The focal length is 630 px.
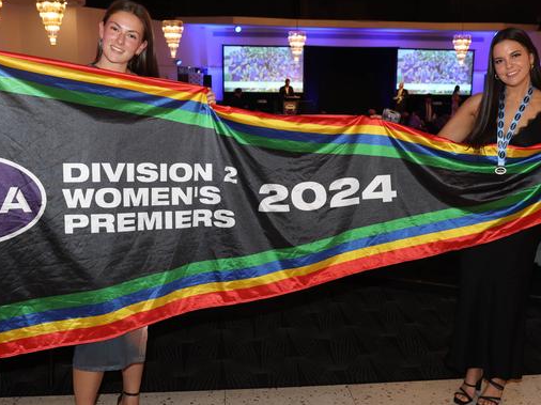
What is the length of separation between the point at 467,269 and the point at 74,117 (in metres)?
1.77

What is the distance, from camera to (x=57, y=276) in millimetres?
2275

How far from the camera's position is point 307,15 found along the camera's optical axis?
17.0m

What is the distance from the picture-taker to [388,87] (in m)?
17.9

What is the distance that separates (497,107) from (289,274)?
118 cm

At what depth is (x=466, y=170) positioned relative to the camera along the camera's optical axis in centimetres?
271

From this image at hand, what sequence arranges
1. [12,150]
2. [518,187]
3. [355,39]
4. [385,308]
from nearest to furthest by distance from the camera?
[12,150] → [518,187] → [385,308] → [355,39]

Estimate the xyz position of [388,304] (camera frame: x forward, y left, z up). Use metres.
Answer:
(4.37, -0.82, -0.71)

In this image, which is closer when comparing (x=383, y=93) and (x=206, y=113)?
(x=206, y=113)

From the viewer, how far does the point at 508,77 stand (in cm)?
265

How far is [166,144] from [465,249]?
141 centimetres

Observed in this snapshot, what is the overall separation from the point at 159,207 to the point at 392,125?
1019 mm

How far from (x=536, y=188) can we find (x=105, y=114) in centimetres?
181

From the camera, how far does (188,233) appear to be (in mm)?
2425

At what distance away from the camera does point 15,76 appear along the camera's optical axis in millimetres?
2187

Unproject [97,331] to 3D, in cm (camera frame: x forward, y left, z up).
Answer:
(232, 63, -47)

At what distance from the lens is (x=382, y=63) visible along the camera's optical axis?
17702 mm

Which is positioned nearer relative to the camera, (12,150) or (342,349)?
(12,150)

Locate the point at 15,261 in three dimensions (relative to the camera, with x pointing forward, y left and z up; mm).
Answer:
(2213, 881, -204)

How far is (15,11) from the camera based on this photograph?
40.2ft

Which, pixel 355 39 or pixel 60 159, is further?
pixel 355 39

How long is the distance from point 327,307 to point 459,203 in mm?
1764

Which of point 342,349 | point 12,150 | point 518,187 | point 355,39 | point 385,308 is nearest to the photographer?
point 12,150
